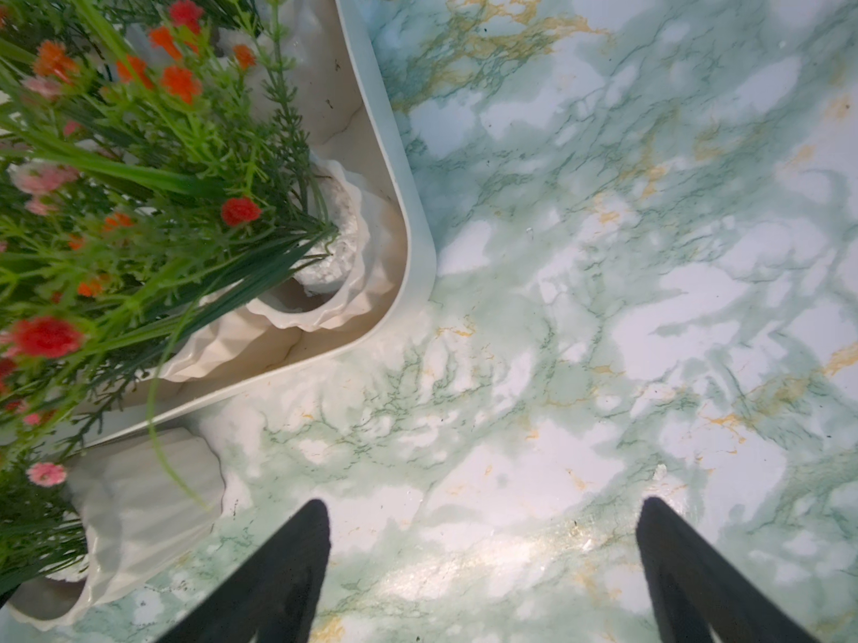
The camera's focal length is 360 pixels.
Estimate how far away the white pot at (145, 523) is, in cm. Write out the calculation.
Physical span ≈ 7.9 cm
Edges: (69, 471), (145, 581)
Span in pixels = √((145 - 69)² + (581 - 471)²) = 134 px
Distance from the camera = focal length × physical span / span in pixels = 360 × 7.9 / 134 = 21.2 cm
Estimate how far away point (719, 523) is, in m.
0.23
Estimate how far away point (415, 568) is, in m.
0.25
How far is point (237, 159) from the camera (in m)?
0.12
